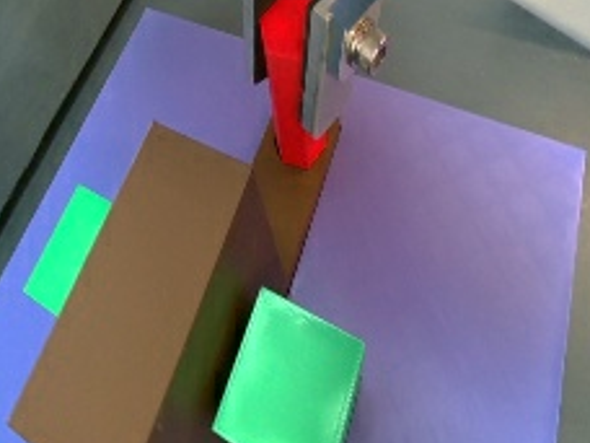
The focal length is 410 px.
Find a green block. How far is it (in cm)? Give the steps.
Position in the image: (291, 389)
Endpoints: (234, 372), (350, 415)
Apparent size = √((350 − 234)² + (415 − 372)²) = 124 px
Actual size ≈ 3.0 cm
Distance = focal length × actual size ÷ apparent size = 410 × 3.0 ÷ 124 = 9.9 cm
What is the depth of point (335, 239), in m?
0.171
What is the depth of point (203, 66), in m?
0.219
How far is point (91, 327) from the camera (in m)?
0.091
